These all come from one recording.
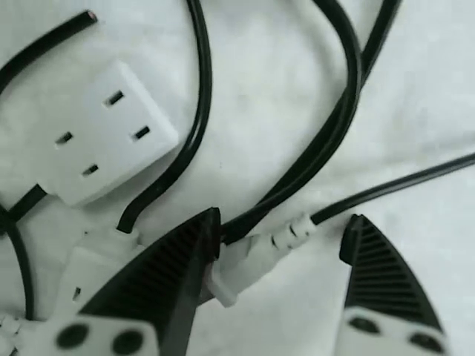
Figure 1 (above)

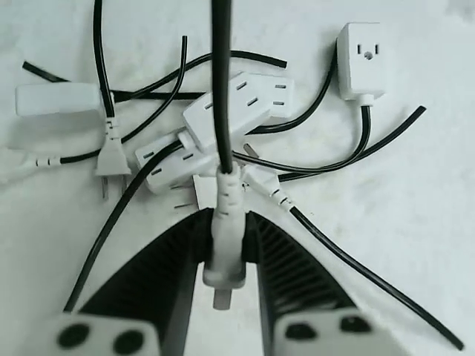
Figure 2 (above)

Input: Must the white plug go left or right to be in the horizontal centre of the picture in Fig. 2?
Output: Left
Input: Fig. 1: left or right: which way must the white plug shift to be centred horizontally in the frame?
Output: Right
